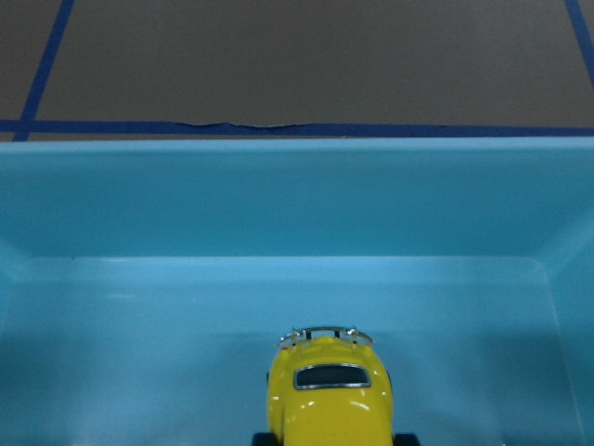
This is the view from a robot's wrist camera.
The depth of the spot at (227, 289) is 24 cm.
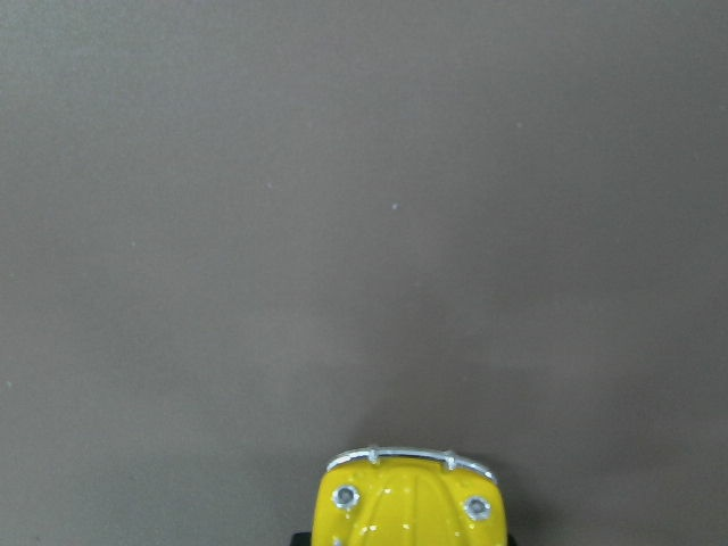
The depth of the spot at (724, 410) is 15 cm.
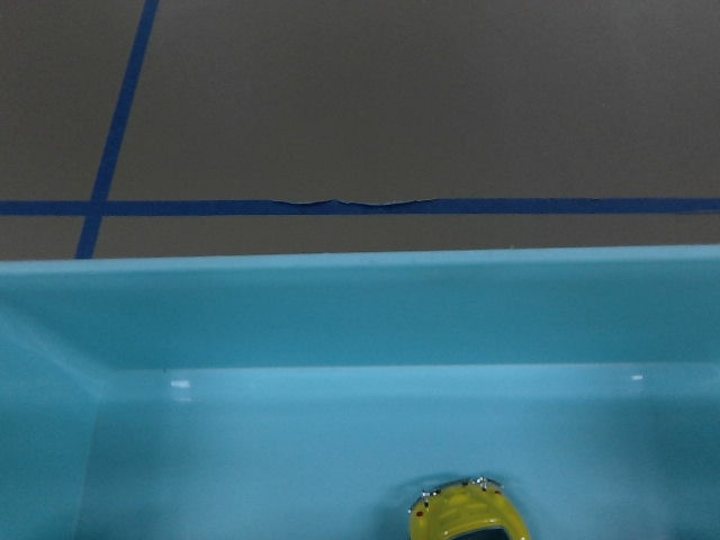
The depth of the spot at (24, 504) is 21 cm.
